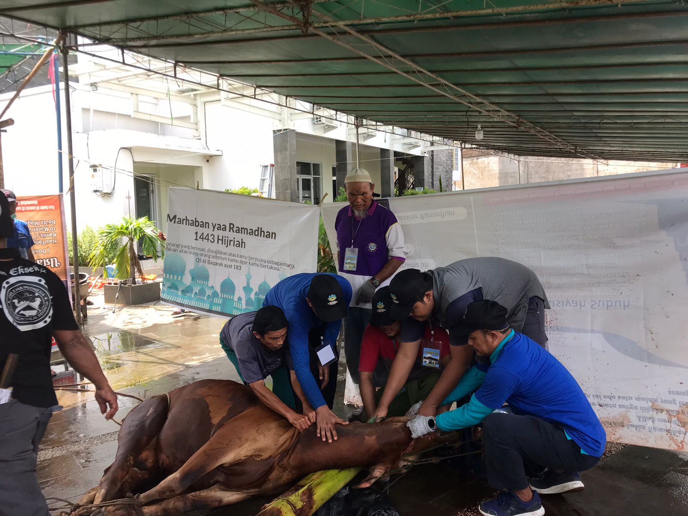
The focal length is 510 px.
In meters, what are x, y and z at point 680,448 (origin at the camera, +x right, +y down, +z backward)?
(2.15, 1.22, -3.28)

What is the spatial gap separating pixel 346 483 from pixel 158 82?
13736mm

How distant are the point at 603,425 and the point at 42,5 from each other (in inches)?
225

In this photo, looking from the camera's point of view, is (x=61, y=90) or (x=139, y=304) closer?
(x=139, y=304)

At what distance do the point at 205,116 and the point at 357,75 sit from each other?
9.50 m

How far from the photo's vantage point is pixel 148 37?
571 cm

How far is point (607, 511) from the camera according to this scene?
2846 millimetres

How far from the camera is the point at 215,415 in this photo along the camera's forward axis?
9.94ft

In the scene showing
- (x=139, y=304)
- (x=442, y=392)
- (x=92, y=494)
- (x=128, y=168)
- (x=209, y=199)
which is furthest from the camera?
(x=128, y=168)

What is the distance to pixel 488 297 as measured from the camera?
10.1 ft

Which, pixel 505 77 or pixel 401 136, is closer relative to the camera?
pixel 505 77

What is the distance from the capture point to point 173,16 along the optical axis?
5.24 metres

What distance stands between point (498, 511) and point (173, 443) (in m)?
1.88

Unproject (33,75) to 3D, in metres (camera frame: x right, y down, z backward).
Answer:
(-3.19, -1.87, -5.27)

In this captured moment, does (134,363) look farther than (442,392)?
Yes

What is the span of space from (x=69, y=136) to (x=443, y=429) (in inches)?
196

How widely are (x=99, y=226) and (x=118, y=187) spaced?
1.16 meters

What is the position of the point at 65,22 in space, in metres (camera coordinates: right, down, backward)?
(-2.75, -2.33, -5.06)

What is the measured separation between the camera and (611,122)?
33.0ft

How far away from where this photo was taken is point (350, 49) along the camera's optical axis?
5688 mm

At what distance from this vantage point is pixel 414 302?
2955mm

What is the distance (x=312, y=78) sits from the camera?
757cm

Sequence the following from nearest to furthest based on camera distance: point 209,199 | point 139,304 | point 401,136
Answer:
point 209,199 < point 139,304 < point 401,136
